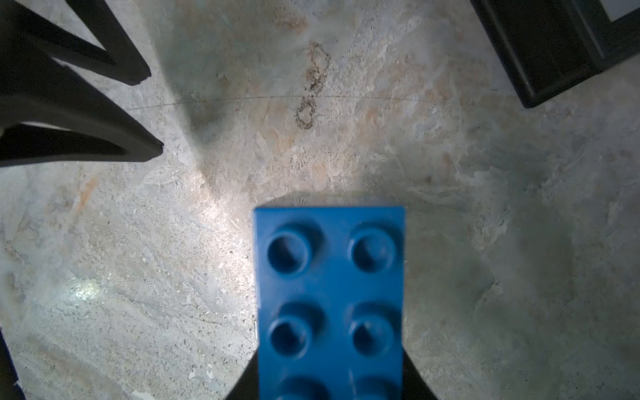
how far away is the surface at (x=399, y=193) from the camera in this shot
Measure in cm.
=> 14.5
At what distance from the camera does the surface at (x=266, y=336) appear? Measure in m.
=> 0.056
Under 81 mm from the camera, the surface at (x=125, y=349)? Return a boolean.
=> False
